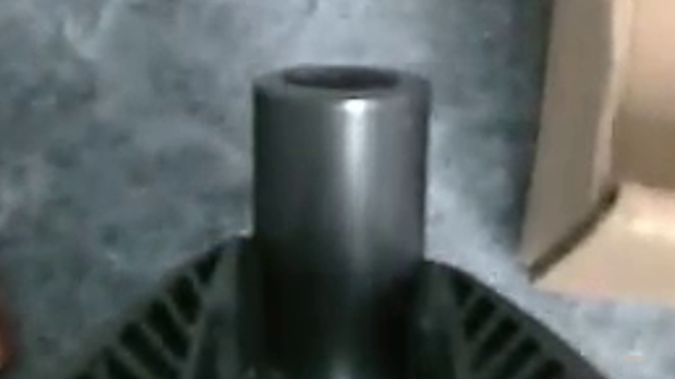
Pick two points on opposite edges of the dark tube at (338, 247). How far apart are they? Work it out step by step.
Real span ≈ 1.8 cm
Endpoints: (257, 247), (422, 247)
Span in the image = 422 − 257 = 165 px
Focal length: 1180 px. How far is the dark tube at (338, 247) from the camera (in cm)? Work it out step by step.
Depth = focal length × real span ÷ span in the image = 1180 × 1.8 ÷ 165 = 12.9 cm
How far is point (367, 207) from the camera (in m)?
0.123
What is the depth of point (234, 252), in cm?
12.3
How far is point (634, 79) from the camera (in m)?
0.180
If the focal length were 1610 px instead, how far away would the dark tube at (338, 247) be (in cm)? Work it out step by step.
Depth = focal length × real span ÷ span in the image = 1610 × 1.8 ÷ 165 = 17.6 cm
